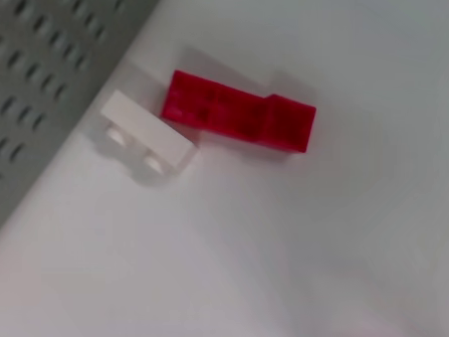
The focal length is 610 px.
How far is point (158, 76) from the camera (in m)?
0.209
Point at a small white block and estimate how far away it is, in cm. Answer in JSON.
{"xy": [149, 137], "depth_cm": 19.1}
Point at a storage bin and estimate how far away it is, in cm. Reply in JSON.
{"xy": [13, 6], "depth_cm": 13.1}
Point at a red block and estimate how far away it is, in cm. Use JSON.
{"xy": [239, 113], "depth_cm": 19.7}
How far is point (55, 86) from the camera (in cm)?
16.8
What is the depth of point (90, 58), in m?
0.179
